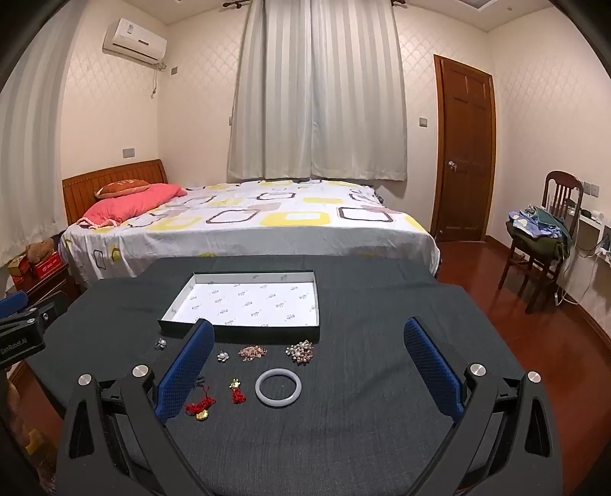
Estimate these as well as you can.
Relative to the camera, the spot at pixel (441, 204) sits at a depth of 209.6cm.
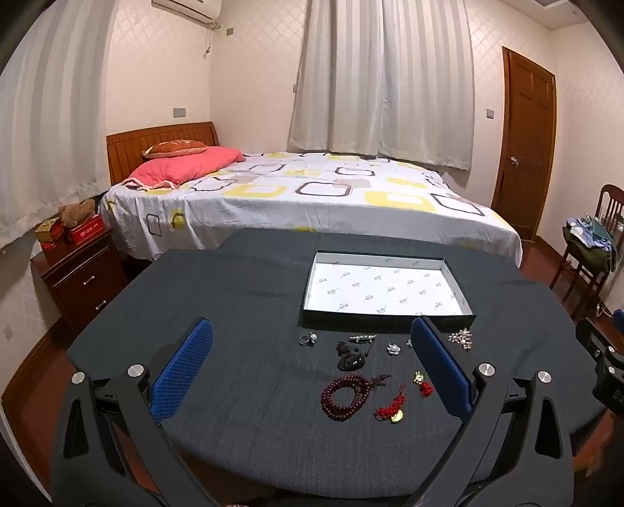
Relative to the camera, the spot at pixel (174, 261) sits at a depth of 57.9cm.
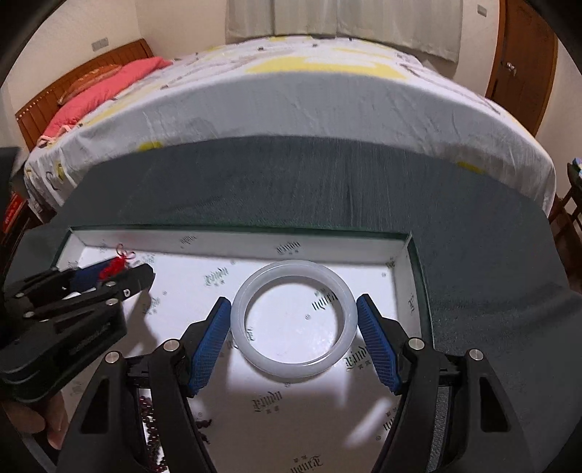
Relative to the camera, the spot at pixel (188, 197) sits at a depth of 22.7cm.
